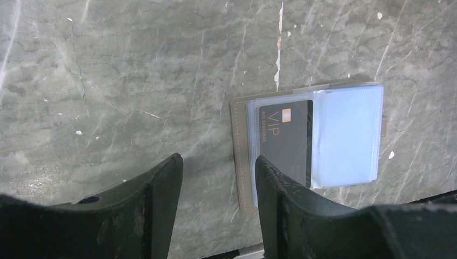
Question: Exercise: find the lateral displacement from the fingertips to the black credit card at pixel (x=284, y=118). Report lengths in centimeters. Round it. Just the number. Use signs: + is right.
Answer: 5

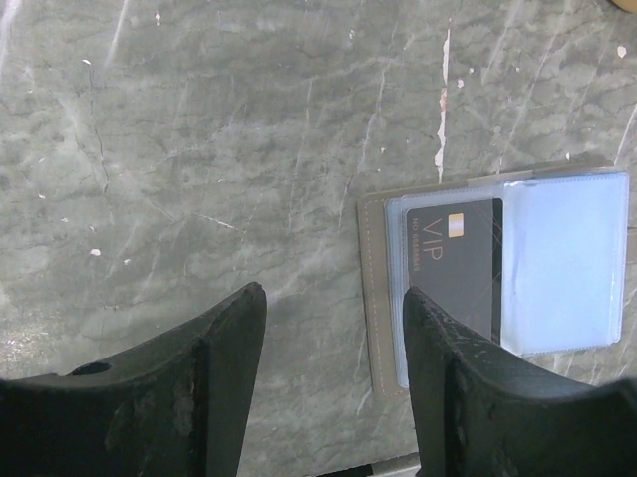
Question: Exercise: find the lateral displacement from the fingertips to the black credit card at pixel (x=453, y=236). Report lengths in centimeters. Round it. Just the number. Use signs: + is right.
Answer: 5

